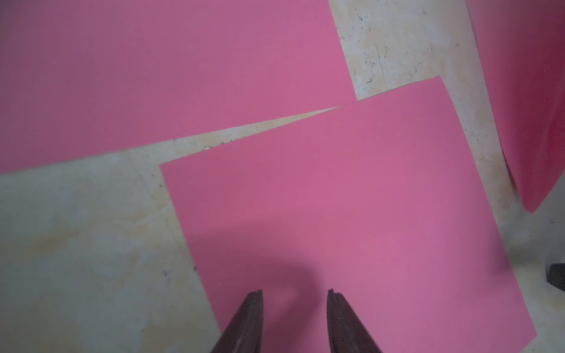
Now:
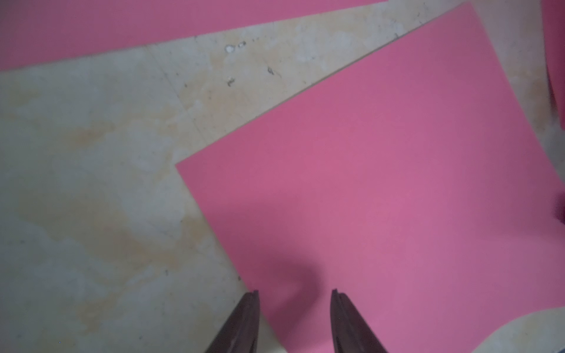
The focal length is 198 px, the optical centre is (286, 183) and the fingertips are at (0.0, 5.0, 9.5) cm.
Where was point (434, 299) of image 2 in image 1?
out of view
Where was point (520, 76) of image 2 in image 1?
[480, 161]
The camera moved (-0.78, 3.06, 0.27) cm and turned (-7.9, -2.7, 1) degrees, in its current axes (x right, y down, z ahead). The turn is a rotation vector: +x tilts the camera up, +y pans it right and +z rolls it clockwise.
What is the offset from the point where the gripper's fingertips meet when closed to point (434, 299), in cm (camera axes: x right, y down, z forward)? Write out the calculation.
Match in image 1: out of view, so can't triangulate
Depth ~ 12.1 cm
Right of the camera ~ 9.0 cm
Down from the camera ~ 6.6 cm
Offset = (right, down, depth) - fingertips = (9.0, 6.6, 12.1) - (0.0, 5.0, 9.5) = (9.0, 1.6, 2.6) cm
Between the fingers? no
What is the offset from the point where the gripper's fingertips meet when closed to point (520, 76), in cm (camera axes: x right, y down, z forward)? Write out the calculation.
Match in image 1: (480, 161)
Lens distortion: small, but non-square pixels can throw off triangulation
Depth ~ 13.0 cm
Right of the camera ~ 15.4 cm
Down from the camera ~ -6.7 cm
Offset = (right, down, depth) - fingertips = (15.4, -6.7, 13.0) - (0.0, 5.0, 9.5) = (15.4, -11.7, 3.5) cm
Between the fingers? no
